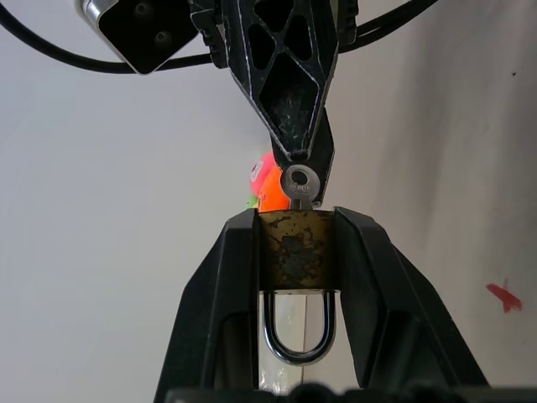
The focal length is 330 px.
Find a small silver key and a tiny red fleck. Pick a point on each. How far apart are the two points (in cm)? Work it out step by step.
Small silver key: at (300, 184), depth ≈ 9.7 cm
Tiny red fleck: at (512, 302), depth ≈ 12.6 cm
Difference in the image plane ≈ 9.5 cm
Depth difference = 12.6 - 9.7 = 2.9 cm
Total distance = √(difference in the image plane² + depth difference²) = √(9.5² + 2.9²) = 9.9 cm
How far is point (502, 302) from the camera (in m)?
0.130
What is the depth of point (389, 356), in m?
0.064
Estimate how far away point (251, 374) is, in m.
0.068
